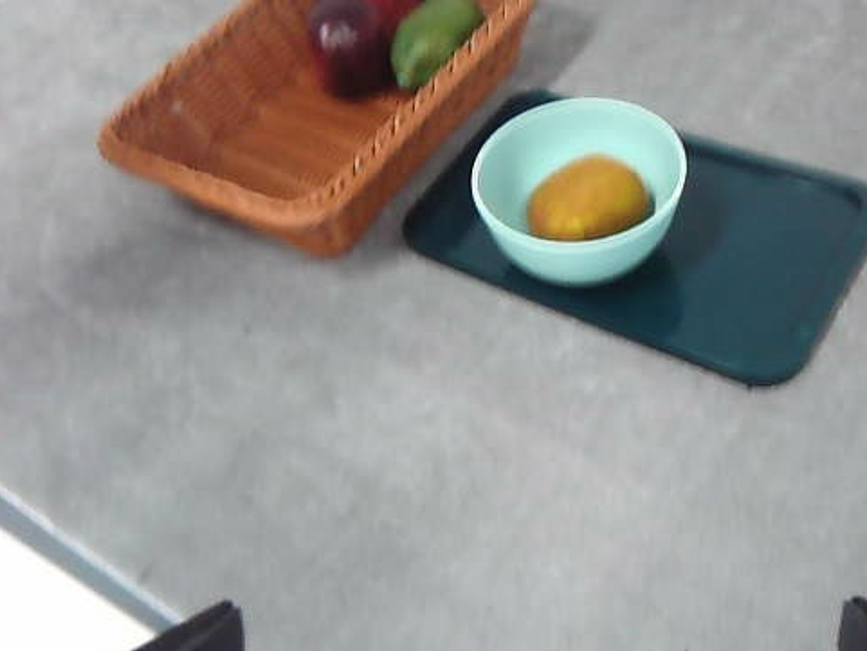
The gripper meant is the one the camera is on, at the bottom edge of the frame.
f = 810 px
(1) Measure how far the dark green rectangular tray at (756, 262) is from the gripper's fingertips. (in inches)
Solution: It measures 15.7 in.
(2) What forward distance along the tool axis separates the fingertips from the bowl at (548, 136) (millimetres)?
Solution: Roughly 421 mm.
